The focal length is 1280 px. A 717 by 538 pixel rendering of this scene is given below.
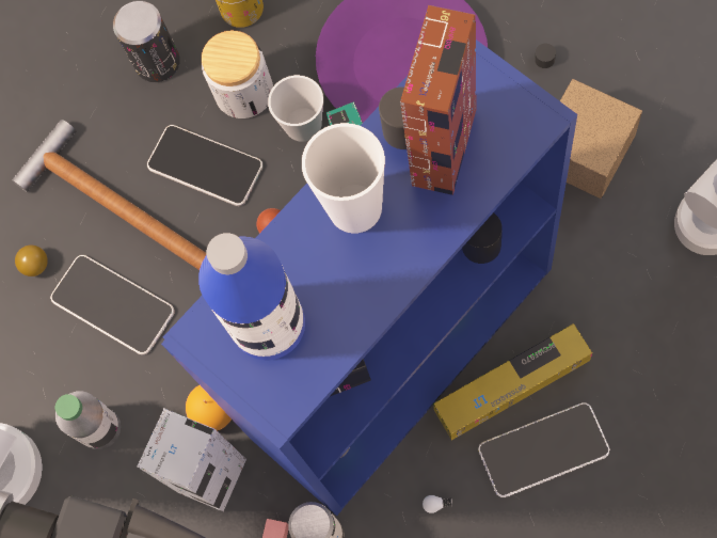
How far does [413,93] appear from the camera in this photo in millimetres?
1048

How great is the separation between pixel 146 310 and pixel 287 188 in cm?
25.3

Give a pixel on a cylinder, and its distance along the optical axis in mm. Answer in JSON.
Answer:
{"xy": [484, 241], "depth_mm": 1392}

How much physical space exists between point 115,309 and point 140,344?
0.202ft

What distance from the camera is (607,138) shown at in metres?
1.658

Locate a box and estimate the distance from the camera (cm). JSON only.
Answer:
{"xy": [598, 137], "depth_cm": 165.9}

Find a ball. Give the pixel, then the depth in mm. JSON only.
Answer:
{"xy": [31, 260], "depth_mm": 1720}

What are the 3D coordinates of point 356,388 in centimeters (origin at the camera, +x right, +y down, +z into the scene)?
(-0.2, 13.1, 141.2)

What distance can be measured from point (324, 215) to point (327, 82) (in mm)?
597

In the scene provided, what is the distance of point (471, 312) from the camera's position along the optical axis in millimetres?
1674

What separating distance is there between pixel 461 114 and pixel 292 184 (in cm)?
65.8

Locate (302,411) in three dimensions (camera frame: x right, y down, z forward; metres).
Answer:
(-0.051, 0.130, 1.167)

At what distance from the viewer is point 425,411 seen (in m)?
1.639

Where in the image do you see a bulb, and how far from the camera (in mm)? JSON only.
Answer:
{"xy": [435, 503], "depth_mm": 1592}

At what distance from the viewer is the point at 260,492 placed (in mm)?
1637

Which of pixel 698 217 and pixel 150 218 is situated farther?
pixel 150 218

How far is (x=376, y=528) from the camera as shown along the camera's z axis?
1609 mm

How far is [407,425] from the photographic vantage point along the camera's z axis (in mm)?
1635

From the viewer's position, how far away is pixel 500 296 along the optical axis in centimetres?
167.7

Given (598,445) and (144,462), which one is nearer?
(144,462)
